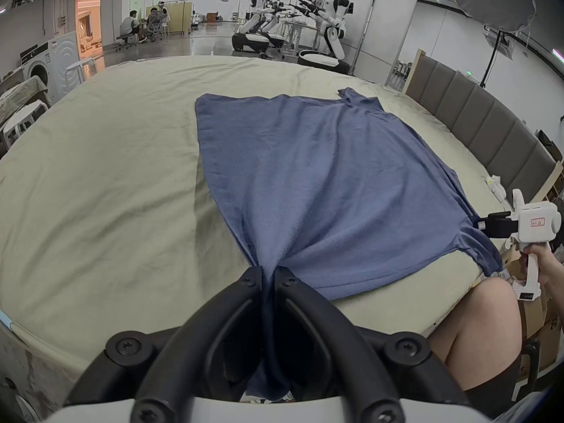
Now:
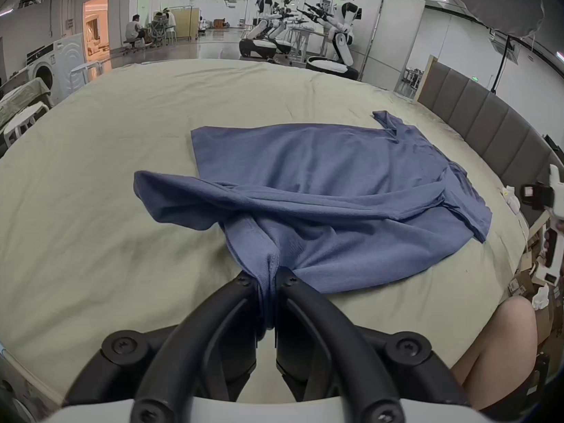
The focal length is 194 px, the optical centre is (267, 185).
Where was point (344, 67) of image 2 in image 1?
[335, 61]
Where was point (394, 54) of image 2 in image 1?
[385, 48]
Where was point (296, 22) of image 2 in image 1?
[288, 16]
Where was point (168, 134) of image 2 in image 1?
[167, 125]
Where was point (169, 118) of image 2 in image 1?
[167, 112]
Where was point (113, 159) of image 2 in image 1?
[119, 148]
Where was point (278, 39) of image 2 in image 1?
[271, 33]
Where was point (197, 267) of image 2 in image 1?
[192, 226]
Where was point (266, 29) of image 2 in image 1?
[258, 23]
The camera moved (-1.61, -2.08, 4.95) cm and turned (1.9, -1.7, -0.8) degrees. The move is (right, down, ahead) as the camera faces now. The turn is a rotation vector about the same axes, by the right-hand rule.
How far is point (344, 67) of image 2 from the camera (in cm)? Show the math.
Same point in image 1: (335, 61)
Lens distortion: too large to triangulate
Estimated depth ~ 219.7 cm
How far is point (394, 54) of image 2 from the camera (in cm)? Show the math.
Same point in image 1: (385, 48)
Lens distortion: too large to triangulate
Estimated depth ~ 207.5 cm
